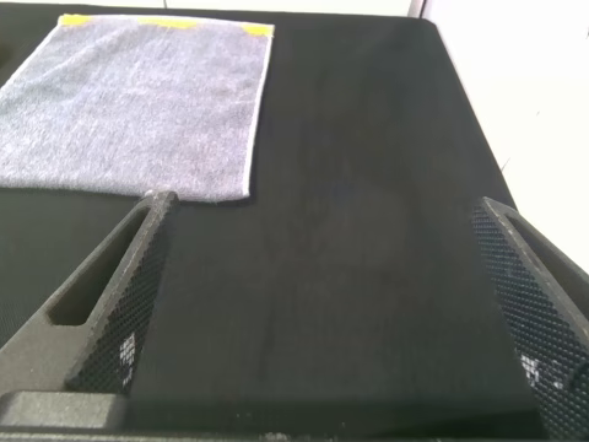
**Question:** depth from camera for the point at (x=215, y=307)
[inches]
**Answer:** 10.7 in

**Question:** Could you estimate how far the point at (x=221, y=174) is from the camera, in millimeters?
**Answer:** 347 mm

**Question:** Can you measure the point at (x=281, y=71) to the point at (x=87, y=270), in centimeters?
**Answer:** 39.9 cm

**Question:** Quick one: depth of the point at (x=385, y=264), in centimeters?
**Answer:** 30.0 cm

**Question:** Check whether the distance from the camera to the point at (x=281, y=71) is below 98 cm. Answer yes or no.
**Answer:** yes

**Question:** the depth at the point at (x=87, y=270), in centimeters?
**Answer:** 9.1 cm

